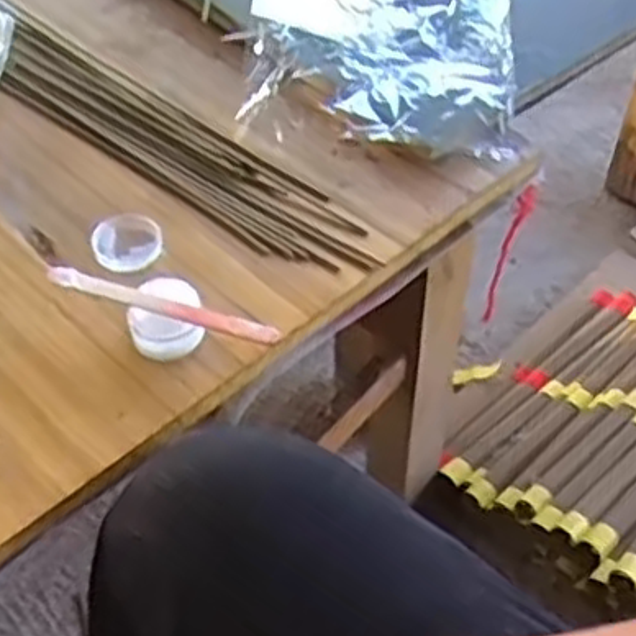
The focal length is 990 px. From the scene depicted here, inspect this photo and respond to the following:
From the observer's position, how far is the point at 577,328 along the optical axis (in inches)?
40.97

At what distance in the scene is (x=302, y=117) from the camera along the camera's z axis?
0.62m

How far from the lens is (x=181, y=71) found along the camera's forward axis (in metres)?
0.66

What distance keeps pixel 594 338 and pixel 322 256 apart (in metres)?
0.54

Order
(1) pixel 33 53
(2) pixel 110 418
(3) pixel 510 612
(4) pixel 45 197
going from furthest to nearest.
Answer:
1. (1) pixel 33 53
2. (4) pixel 45 197
3. (2) pixel 110 418
4. (3) pixel 510 612

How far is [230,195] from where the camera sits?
57.9 cm

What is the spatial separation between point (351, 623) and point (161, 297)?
188 mm

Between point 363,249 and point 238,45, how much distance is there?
0.634 ft

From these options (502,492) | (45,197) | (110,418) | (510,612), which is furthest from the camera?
(502,492)

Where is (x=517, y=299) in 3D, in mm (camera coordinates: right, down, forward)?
(225, -21, 1114)

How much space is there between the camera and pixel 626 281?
1.08 meters

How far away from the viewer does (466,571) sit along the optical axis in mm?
425

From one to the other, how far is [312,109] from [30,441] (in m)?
0.28

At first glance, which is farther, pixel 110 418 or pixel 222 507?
pixel 110 418

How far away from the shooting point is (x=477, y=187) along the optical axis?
58.8cm

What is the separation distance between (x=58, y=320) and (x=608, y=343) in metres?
0.64

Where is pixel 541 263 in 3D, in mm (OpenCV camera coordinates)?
(259, -64, 1143)

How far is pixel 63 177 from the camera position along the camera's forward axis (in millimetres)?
590

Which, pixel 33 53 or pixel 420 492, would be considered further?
pixel 420 492

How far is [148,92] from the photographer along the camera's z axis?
64.3 centimetres

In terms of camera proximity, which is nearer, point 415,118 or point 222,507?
point 222,507

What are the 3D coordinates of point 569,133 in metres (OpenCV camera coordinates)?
(0.326, -0.239, 1.274)
